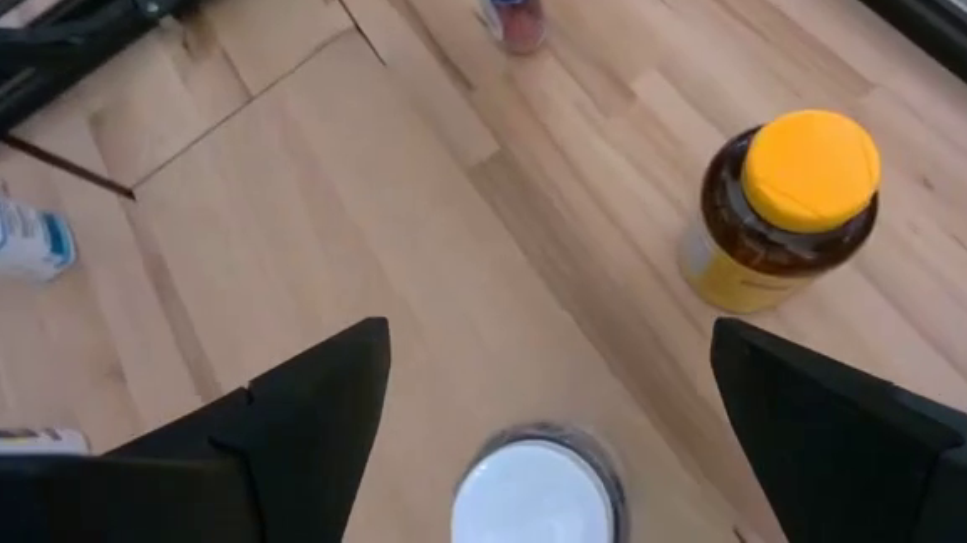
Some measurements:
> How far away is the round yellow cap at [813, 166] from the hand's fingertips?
149 mm.
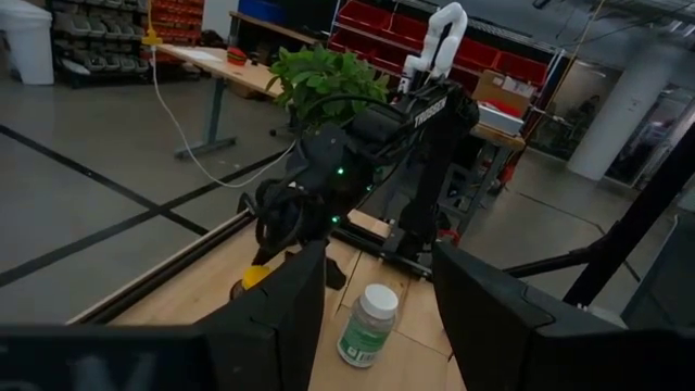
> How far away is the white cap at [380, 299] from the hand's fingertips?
383 mm.
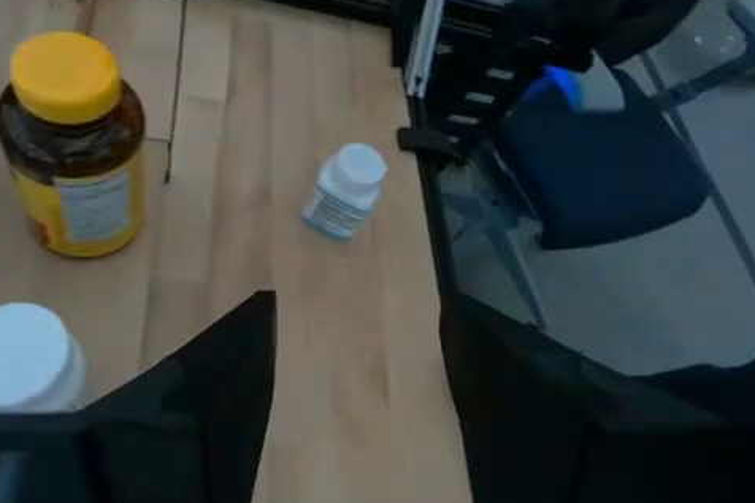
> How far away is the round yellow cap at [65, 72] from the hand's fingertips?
200 mm.
